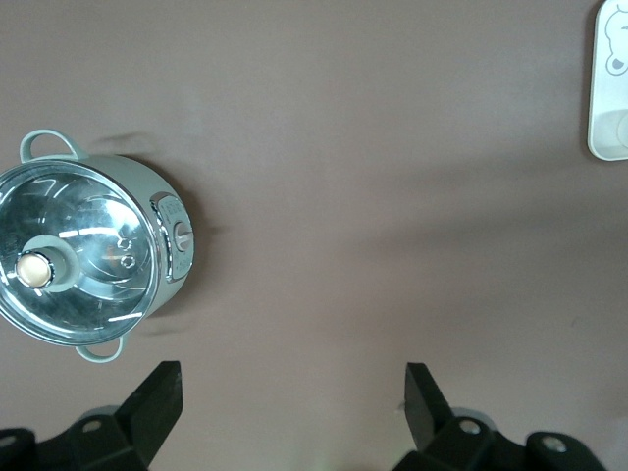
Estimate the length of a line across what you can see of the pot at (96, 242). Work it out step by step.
Physical size: about 26.5 cm
Edge pixels: (44, 340), (123, 157)
Size in pixels = sqrt((123 - 44)^2 + (340 - 157)^2) = 199 px
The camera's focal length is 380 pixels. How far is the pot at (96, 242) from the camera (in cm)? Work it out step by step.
Depth = focal length * physical size / size in pixels = 380 * 26.5 / 199 = 50.6 cm
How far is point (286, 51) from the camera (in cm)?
54.0
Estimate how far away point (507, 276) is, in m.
0.599
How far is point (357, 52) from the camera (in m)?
0.537
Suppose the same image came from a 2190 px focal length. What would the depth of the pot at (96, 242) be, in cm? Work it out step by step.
Depth = focal length * physical size / size in pixels = 2190 * 26.5 / 199 = 291.6 cm
